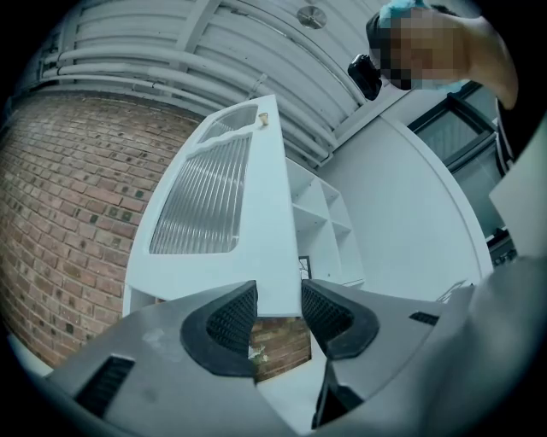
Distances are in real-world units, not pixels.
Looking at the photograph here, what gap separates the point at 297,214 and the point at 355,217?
88.3 cm

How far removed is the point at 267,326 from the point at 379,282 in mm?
930

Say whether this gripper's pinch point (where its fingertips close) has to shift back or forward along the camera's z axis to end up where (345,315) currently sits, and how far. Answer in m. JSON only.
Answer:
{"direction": "back", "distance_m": 0.054}

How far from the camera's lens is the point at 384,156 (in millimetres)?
975

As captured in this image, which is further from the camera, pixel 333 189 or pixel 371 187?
pixel 371 187

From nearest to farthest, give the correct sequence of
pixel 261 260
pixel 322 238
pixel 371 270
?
pixel 261 260 < pixel 322 238 < pixel 371 270

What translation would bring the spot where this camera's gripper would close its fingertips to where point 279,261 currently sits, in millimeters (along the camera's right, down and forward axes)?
(-4, -12, 7)

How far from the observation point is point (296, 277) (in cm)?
11.0

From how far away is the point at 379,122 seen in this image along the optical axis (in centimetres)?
102.4

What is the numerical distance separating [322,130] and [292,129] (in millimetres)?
297

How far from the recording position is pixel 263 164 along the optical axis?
0.161 metres

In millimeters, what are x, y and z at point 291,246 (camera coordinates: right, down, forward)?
(15, 27, 121)

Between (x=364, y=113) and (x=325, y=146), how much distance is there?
0.625 metres

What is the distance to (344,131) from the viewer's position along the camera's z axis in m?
1.268

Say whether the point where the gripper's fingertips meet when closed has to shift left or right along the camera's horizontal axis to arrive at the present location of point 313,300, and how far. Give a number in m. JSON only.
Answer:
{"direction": "right", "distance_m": 0.022}

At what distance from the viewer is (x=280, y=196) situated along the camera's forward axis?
142 mm

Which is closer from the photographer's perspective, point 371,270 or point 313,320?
point 313,320

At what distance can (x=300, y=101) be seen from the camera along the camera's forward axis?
1.130 metres

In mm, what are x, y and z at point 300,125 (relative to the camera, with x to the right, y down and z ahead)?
(268, -990, 1188)

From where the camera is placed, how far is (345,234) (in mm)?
810

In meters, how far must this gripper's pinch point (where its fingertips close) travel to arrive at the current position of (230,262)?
0.055

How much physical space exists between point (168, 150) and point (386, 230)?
166.5 centimetres

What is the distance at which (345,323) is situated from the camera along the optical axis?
54 mm

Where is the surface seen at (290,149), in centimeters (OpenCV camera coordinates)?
(17.2, -78.5, 138.0)

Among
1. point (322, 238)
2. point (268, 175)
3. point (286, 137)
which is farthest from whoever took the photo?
point (286, 137)

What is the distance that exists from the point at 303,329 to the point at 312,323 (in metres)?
0.767
